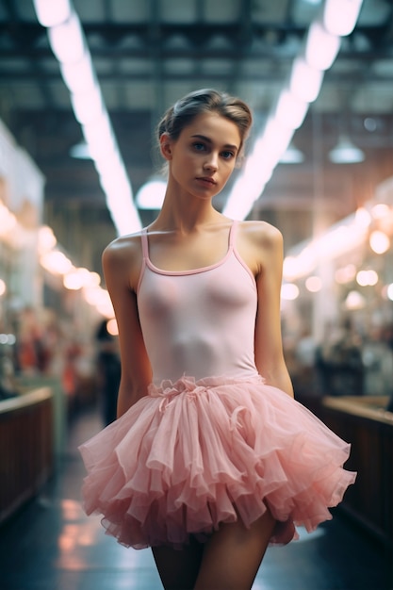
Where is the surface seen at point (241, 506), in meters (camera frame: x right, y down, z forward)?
(0.08, 0.38, 1.55)

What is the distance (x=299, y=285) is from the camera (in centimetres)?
866

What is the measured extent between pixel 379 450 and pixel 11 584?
2098 mm

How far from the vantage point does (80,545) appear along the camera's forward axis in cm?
466

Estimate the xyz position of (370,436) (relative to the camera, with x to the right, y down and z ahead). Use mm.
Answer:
(1001, 814, 4941)

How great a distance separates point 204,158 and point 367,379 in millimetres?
6703

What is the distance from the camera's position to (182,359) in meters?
1.70

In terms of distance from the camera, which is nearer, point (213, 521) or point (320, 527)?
point (213, 521)

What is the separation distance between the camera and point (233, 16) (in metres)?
8.00

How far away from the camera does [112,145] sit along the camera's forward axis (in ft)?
27.1

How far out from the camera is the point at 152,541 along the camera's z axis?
164cm

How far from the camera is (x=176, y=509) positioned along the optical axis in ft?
5.05

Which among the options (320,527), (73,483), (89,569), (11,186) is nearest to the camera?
(89,569)

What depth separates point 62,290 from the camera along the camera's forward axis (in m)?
9.75

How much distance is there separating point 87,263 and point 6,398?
10.9 ft

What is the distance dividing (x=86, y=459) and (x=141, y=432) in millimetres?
163

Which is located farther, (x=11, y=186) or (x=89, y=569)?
(x=11, y=186)

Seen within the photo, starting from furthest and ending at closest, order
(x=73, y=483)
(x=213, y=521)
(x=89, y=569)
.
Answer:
(x=73, y=483) > (x=89, y=569) > (x=213, y=521)

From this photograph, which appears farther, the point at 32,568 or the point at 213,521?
the point at 32,568

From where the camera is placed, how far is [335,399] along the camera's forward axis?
6473 mm

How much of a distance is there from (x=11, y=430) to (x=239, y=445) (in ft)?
14.1

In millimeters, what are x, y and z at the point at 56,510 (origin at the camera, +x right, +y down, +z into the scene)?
(-942, 1444, 5773)

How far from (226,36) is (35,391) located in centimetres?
361
